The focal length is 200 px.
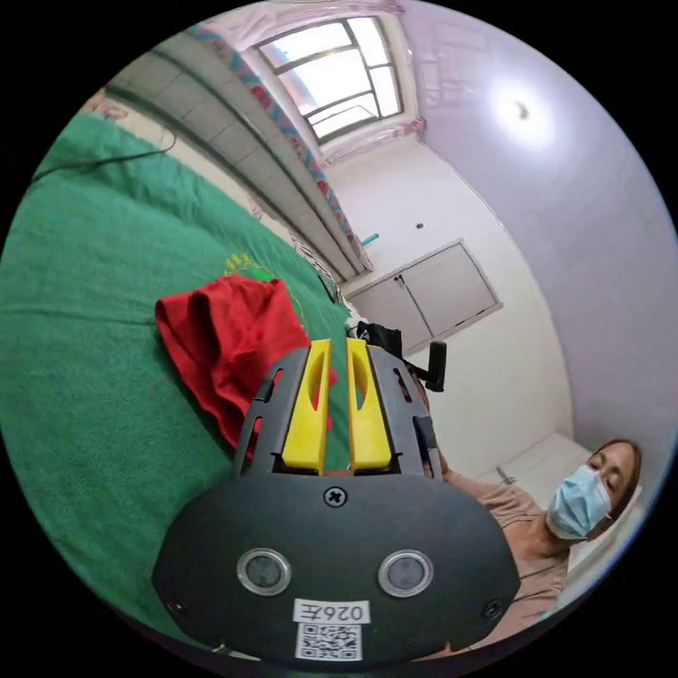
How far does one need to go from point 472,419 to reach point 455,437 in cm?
32.6

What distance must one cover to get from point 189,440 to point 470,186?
13.391 feet

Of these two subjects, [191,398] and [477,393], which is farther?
[477,393]

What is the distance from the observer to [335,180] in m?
2.767

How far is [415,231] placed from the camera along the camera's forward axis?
2476 millimetres

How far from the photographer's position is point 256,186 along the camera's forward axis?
89.3 cm

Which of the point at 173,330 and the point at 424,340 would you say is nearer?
the point at 173,330

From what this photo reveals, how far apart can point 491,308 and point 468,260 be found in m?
0.728

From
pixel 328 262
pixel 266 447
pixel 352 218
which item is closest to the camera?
pixel 266 447

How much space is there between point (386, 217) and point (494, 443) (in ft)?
11.839

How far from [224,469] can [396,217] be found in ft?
10.738

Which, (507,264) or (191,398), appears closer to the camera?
(191,398)

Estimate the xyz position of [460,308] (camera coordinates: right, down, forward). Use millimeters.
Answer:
(1572, -483, 2317)

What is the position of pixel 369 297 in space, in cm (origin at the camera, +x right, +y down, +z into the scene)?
(39.7, -64.5, 264.7)

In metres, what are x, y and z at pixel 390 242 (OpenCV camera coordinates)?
(0.718, -1.459, 2.569)

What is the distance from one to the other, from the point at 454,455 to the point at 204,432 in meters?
3.030

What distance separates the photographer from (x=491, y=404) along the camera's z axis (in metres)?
2.121

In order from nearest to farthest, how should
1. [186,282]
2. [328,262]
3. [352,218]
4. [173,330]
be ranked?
[173,330] < [186,282] < [328,262] < [352,218]

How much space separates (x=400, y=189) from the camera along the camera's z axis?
251.6 cm

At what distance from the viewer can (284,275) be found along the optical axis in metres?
0.542

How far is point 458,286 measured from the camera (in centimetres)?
232.3

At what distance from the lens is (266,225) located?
0.597 m

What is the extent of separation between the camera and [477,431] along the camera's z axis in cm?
215.2
